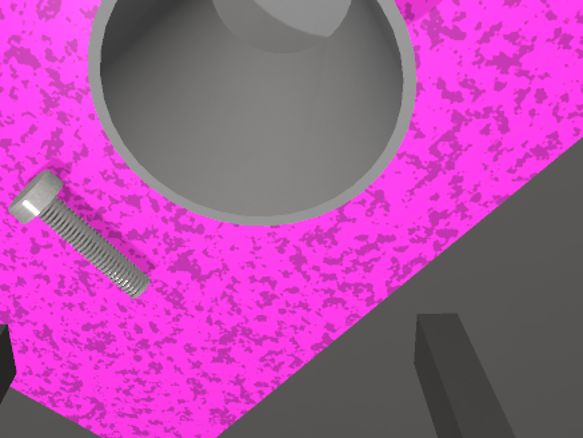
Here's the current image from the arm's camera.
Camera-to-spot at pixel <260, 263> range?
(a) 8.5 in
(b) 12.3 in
b
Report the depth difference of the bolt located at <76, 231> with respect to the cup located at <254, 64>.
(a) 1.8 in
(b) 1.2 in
a
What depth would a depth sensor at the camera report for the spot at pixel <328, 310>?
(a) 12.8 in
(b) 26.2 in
a
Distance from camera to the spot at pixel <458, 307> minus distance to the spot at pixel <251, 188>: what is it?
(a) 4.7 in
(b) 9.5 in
a
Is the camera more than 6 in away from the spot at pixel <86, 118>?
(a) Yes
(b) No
a
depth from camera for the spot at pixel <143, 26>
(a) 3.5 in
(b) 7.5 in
b
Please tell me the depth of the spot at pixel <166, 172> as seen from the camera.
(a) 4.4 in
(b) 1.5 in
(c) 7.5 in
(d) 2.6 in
c
